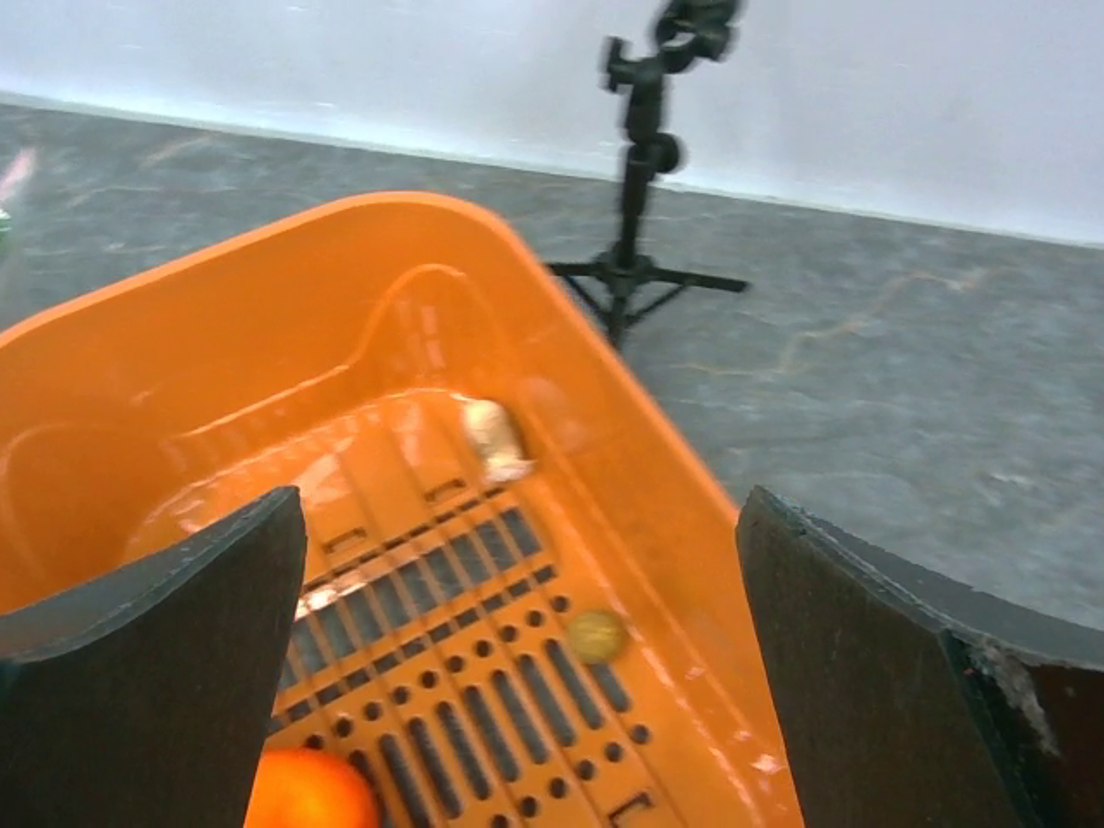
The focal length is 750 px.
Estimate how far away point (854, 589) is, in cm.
9.6
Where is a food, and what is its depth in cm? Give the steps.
Location: (595, 628)
Edge pixels: (568, 637), (627, 637)
Span in pixels = 627 − 568 = 59 px
Physical span ≈ 3.0 cm
Depth = focal length × physical span ÷ span in pixels = 750 × 3.0 ÷ 59 = 38.1 cm
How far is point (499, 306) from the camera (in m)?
0.387
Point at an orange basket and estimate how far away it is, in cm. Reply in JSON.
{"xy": [276, 363], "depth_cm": 41.3}
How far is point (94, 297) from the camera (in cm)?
33.1
